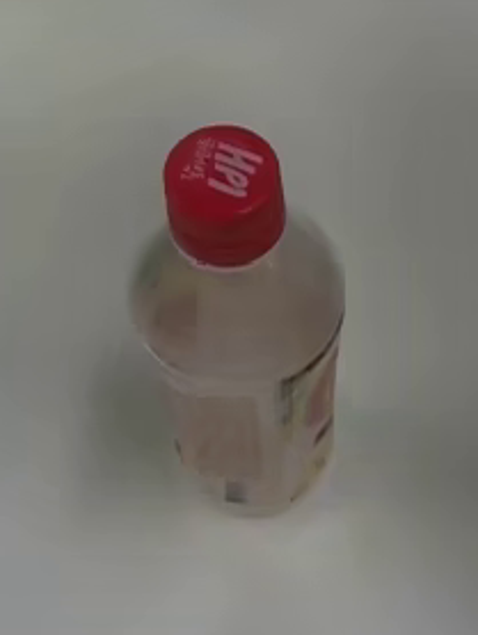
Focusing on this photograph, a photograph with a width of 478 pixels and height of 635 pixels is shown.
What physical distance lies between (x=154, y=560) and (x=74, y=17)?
0.335 meters

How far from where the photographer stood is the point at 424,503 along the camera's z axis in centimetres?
40.2

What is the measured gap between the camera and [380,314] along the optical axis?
44.7cm

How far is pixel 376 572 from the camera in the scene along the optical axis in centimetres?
38.9

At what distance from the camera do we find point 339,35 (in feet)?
1.756

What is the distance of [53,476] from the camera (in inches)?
16.50

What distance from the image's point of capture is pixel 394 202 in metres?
0.477

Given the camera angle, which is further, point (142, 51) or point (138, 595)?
point (142, 51)

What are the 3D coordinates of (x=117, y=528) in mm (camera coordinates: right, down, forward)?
(-53, 93, 406)

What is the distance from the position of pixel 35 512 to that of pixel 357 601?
14.7 centimetres

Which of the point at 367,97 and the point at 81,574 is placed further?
the point at 367,97

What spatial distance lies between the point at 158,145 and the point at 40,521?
21.3 cm

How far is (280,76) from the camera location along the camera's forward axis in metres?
0.523

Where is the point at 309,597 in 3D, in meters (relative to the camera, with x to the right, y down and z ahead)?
(0.031, 0.119, 0.387)

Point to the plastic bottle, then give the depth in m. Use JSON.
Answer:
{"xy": [241, 332], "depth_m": 0.263}

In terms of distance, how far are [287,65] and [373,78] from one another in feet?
0.172

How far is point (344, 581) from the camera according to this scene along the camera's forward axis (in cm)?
38.9

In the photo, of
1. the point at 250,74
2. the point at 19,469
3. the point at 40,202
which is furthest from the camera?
the point at 250,74
